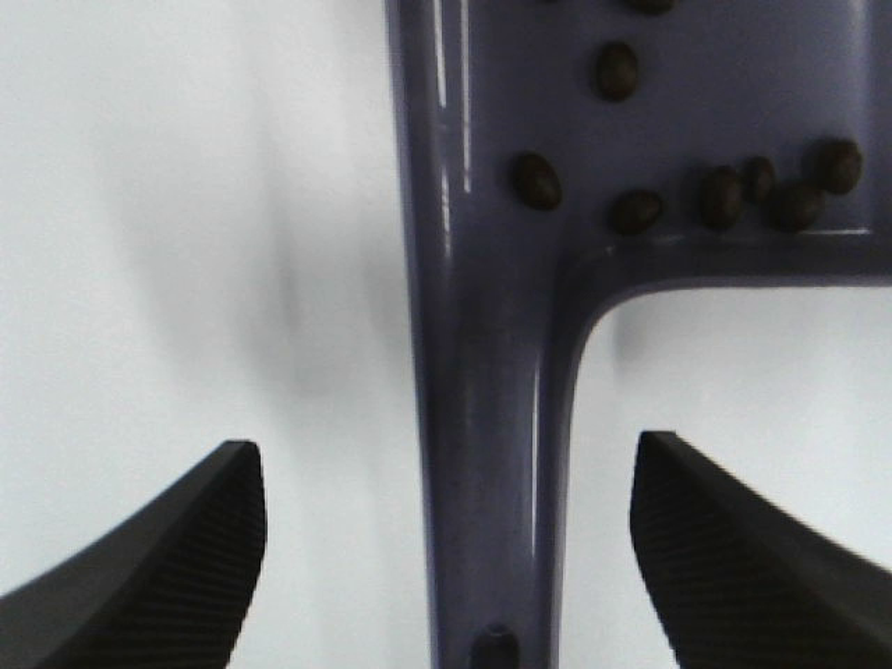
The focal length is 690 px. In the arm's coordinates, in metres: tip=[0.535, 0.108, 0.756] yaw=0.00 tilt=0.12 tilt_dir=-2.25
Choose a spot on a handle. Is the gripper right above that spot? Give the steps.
Handle: pixel (481, 462)
Where the gripper would land: (451, 400)
Offset right in the image ≈ 0.007 m
Offset up in the image ≈ -0.014 m
Image right, in the arm's axes = (cos(yaw), sin(yaw)) = (cos(0.00), sin(0.00)) = (1.000, 0.000)
Image up, in the arm's axes = (-sin(yaw), cos(yaw)) = (0.000, 1.000)
Move = offset right × image right + offset up × image up = 0.007 × (1.000, 0.000) + (-0.014) × (0.000, 1.000) = (0.007, -0.014) m
Goal = tip + move = (0.535, 0.108) + (0.007, -0.014) = (0.542, 0.094) m
Length of the move = √(0.007² + (-0.014)²) = 0.016 m
Lined up (within 0.02 m)? 0.016 < 0.02, so yes
